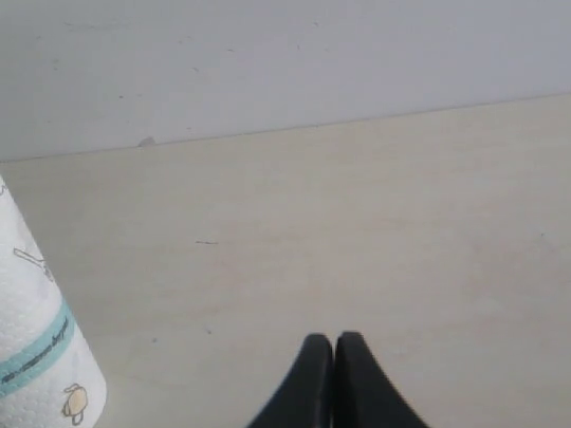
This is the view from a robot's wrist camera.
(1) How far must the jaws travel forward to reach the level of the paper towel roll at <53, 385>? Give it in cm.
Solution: 14.7
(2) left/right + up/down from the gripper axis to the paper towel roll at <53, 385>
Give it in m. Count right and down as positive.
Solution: (-0.157, 0.112)
